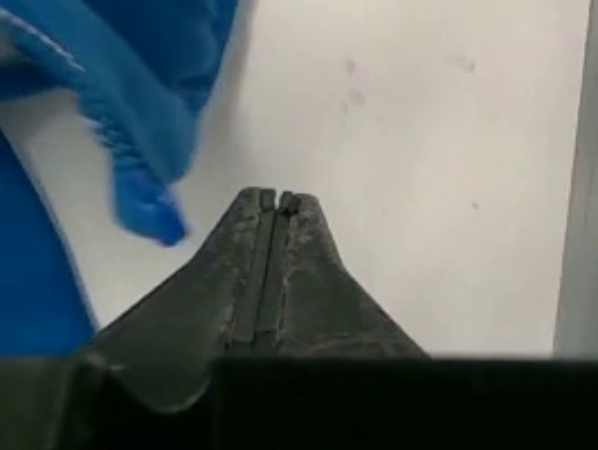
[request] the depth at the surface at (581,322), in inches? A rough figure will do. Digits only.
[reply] 14
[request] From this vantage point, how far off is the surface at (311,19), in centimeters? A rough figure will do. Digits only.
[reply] 39
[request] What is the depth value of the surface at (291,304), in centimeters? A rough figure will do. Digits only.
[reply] 10
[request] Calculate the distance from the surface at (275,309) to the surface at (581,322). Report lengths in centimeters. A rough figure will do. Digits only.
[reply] 30
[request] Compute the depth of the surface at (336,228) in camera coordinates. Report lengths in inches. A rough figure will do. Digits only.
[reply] 14
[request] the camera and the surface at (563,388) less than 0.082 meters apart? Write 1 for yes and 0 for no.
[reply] 1
